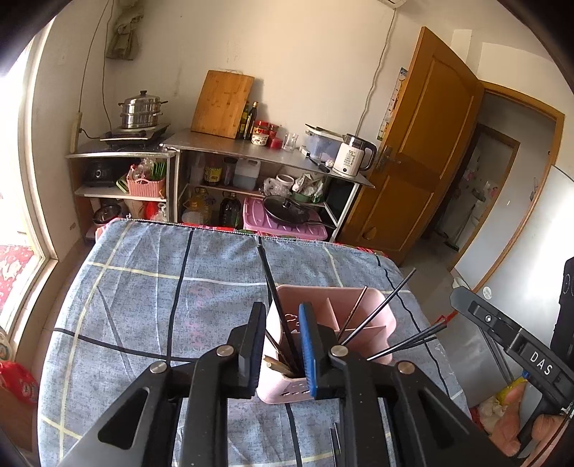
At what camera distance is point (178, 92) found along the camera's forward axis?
104.4cm

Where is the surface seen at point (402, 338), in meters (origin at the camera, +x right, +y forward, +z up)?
(0.250, 0.393, -0.184)

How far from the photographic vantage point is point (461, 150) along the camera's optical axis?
1.19 metres

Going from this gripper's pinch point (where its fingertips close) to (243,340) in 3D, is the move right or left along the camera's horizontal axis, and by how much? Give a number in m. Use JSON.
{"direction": "left", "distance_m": 0.018}

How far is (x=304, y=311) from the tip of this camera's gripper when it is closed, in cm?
2.1

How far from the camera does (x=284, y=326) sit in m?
0.20

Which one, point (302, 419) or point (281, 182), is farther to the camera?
point (281, 182)

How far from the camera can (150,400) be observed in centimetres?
5.0

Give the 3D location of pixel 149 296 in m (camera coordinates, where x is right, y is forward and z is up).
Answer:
(-0.227, 0.316, -0.076)

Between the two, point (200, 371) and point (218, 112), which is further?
point (218, 112)

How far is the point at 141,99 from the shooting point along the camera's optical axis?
30.81 inches

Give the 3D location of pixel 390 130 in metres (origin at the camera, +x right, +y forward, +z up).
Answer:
(0.653, 1.096, 0.746)

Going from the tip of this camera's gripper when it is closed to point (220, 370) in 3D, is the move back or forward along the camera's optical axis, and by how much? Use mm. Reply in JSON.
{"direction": "back", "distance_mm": 61}

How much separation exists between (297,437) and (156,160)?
1.28 metres

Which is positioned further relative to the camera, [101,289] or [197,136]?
[197,136]

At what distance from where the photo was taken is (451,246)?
9.916ft

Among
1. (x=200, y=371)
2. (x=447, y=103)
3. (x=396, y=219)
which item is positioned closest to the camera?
(x=200, y=371)

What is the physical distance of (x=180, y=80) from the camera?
992 millimetres

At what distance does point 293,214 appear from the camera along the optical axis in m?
1.35

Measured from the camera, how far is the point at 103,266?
1.049 ft

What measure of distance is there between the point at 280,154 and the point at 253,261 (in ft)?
3.10

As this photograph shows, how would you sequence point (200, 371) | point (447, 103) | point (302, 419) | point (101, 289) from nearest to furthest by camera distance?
point (200, 371)
point (302, 419)
point (101, 289)
point (447, 103)

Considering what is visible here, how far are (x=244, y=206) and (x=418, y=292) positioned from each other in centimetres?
171.9

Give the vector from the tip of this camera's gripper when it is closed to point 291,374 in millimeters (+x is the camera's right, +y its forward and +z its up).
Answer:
(7, 64, -87)

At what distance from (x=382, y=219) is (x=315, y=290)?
149.1cm

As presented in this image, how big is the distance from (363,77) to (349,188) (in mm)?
880

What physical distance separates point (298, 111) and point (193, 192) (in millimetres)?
904
